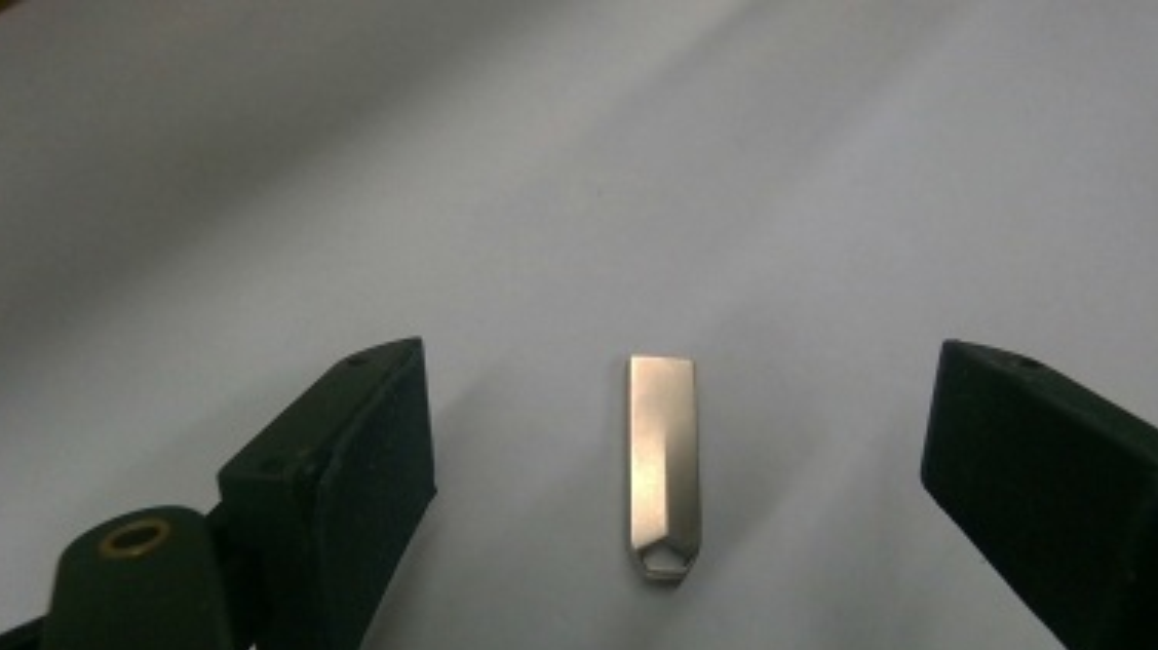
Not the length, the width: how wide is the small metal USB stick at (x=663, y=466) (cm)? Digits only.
1.2

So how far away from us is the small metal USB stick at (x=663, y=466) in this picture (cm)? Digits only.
11.7

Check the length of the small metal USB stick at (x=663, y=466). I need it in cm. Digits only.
3.9

